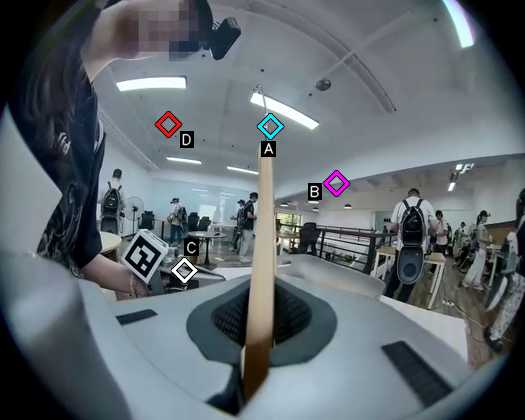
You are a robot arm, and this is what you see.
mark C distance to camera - 0.19 meters.
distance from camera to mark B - 3.13 meters.
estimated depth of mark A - 3.48 meters.
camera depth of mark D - 3.21 meters.
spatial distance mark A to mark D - 3.62 meters.
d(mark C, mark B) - 3.77 meters.
